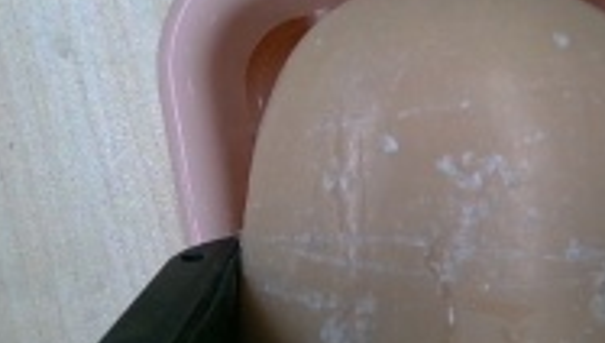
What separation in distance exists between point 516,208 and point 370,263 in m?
0.016

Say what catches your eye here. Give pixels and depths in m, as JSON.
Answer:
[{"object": "tan oval soap bar", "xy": [461, 315], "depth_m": 0.071}]

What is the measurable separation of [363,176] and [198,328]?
0.077 feet

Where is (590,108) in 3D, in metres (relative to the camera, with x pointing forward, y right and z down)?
(0.073, 0.031, -0.007)

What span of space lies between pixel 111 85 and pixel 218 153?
47 millimetres

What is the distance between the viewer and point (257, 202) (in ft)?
0.276

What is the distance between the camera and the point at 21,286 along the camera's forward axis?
14.6 cm

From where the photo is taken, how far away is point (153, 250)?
14.1cm

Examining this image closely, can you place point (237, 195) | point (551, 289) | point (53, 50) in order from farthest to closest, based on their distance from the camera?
1. point (53, 50)
2. point (237, 195)
3. point (551, 289)

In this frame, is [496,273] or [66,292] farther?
[66,292]

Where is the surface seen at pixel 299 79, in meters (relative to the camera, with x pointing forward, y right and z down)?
(0.083, 0.000, -0.010)

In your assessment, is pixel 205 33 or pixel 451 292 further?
pixel 205 33

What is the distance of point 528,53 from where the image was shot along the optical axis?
7.4 centimetres

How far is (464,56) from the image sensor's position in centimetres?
7.4

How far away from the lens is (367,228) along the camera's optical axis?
7.4 cm

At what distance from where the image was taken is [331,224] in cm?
7.5

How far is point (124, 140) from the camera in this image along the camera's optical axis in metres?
0.141
